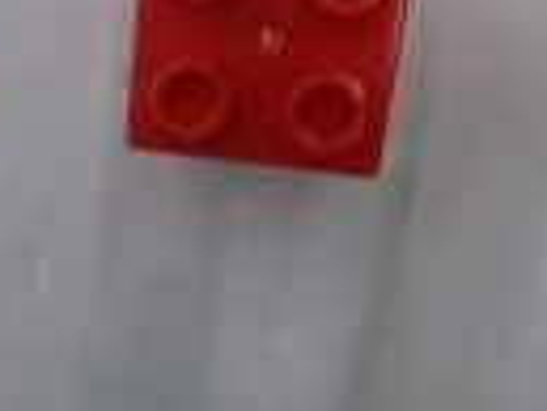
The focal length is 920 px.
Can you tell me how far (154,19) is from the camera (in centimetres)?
10.9

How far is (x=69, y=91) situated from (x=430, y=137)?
59 millimetres

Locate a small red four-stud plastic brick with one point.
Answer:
(273, 27)

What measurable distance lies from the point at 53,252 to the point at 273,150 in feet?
0.194

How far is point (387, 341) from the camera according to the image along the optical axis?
0.520 ft

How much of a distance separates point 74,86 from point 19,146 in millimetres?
14

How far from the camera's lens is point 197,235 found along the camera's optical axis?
155 millimetres

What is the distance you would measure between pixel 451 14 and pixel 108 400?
0.087 m

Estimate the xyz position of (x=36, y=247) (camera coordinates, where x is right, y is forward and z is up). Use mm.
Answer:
(-41, 156, -7)

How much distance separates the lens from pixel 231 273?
0.513 ft

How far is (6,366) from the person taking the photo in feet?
0.529

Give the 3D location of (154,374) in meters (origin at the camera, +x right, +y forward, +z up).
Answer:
(-0.021, 0.161, -0.030)

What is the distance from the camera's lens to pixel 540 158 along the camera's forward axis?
5.95 inches

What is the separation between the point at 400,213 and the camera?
0.154m

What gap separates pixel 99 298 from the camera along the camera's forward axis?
15.8 cm
